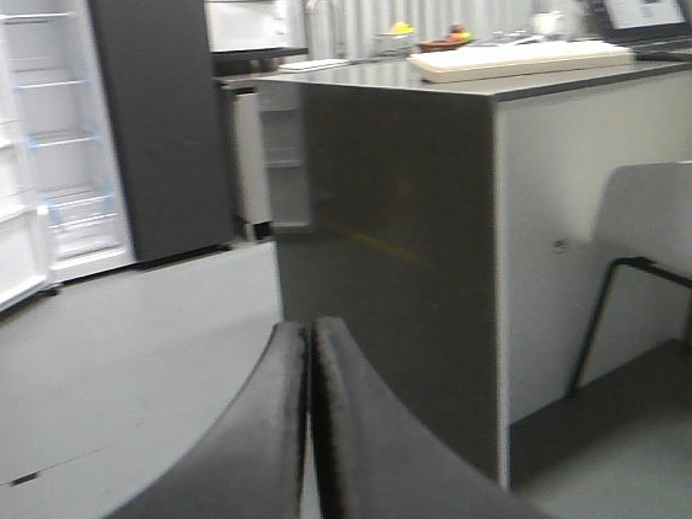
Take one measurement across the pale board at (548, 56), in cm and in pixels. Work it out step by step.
Physical span ≈ 43.1 cm
Edges: (415, 68), (629, 49)
Apparent span = √((629 - 415)² + (68 - 49)²) = 215 px
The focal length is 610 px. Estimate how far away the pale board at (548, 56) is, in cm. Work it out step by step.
Depth = focal length · physical span / apparent span = 610 · 43.1 / 215 = 122.3 cm
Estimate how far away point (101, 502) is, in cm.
145.5
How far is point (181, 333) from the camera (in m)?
2.234
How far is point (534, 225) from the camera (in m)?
1.479
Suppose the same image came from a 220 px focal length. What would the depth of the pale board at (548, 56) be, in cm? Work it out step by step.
Depth = focal length · physical span / apparent span = 220 · 43.1 / 215 = 44.1 cm
